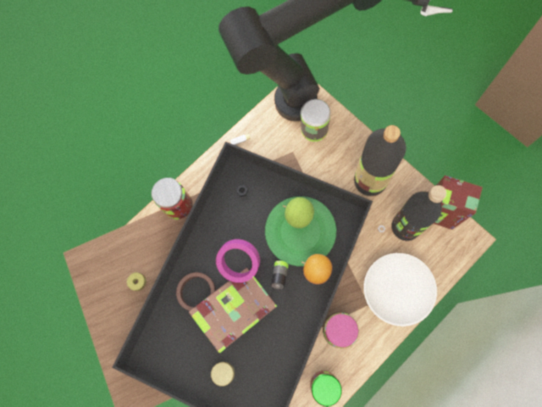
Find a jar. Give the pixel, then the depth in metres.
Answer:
(172,198), 1.174 metres

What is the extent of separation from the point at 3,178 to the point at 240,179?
4.476 feet

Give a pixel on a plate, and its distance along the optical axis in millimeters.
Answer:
[300, 239], 1247 millimeters

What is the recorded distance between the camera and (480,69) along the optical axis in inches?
84.97

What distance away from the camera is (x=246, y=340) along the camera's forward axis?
1.194 m

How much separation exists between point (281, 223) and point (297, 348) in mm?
308

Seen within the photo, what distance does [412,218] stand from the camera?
3.488 feet

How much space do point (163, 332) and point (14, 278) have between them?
113.0 centimetres

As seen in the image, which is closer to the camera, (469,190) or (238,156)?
(469,190)

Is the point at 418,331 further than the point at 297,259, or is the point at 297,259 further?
the point at 418,331

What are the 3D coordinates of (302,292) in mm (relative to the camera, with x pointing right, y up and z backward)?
(79, -220, -1216)

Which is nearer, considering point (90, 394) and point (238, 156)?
point (238, 156)

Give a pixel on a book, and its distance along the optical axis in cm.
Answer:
[232,311], 117.5 cm

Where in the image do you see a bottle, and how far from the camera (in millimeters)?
[379,160], 1044 millimeters

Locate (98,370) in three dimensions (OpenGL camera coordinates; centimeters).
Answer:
(-66.4, -64.2, -191.1)

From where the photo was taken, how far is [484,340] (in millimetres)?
1269

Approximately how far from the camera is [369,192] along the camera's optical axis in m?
1.240

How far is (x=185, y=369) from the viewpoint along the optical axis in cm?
118.4

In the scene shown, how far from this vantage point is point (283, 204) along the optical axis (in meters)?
1.264

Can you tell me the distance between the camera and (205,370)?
1.181 metres

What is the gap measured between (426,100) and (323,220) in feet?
3.762
